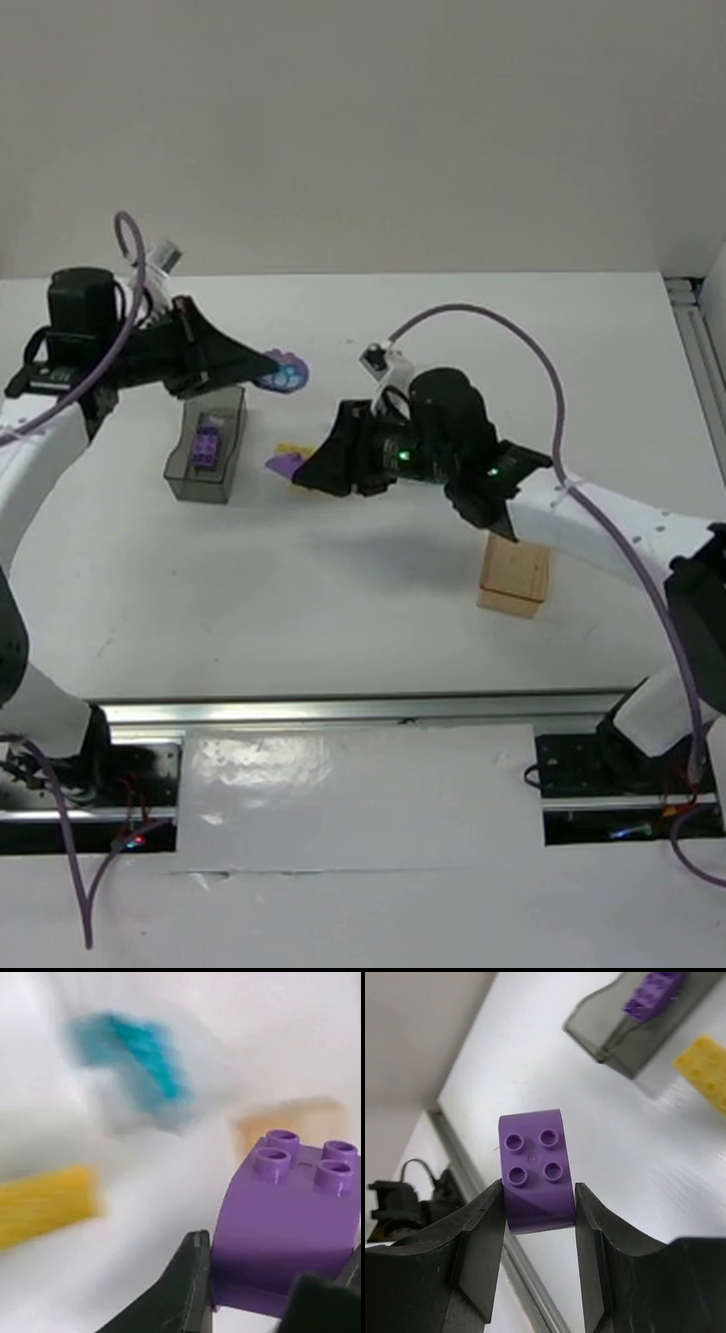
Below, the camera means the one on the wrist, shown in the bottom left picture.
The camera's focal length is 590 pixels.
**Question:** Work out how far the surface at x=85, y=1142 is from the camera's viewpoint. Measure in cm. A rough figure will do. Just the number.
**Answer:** 40

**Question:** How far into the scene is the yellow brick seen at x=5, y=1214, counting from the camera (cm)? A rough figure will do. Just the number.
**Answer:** 29

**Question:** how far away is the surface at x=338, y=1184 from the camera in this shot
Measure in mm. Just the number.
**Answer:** 137

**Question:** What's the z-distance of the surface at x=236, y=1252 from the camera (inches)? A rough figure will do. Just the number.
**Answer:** 5

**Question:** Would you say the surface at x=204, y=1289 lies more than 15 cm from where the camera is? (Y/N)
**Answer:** N.

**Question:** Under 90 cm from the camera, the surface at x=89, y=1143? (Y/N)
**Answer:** Y.

